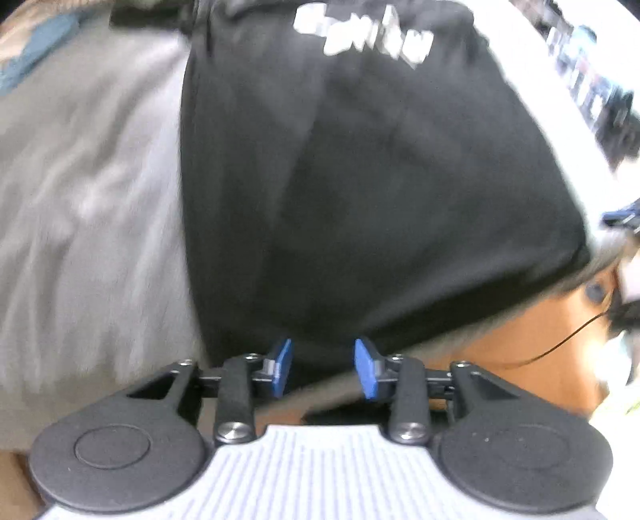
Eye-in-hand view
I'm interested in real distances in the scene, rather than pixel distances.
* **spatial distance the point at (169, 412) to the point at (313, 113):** 20.7 cm
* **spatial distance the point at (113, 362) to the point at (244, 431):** 14.4 cm
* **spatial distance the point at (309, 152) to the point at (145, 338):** 16.0 cm
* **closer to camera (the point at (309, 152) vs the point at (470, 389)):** the point at (470, 389)
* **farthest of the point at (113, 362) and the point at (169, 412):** the point at (113, 362)
